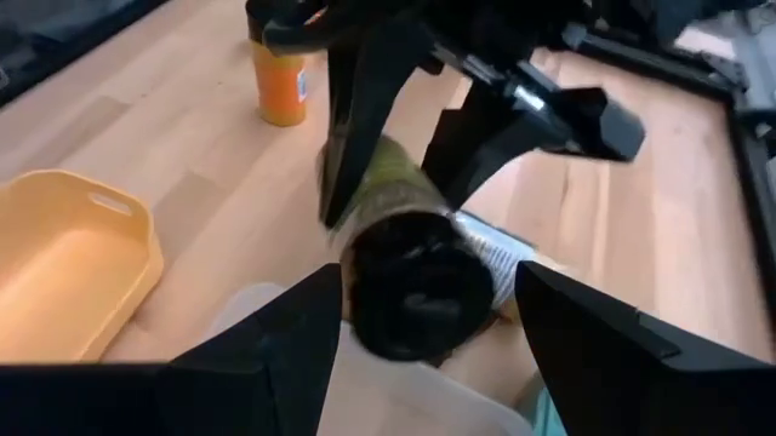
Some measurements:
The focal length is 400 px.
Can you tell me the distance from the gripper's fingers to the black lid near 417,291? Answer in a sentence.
The gap between the jaw tips and the black lid near 417,291 is about 0.4 centimeters.
